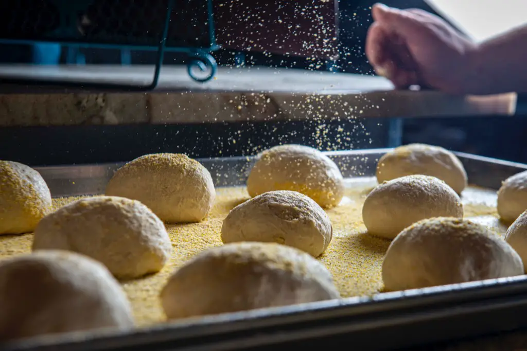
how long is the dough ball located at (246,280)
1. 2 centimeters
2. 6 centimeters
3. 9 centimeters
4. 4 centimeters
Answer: 3.
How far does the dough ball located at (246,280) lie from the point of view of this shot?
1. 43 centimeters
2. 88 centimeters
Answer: 1.
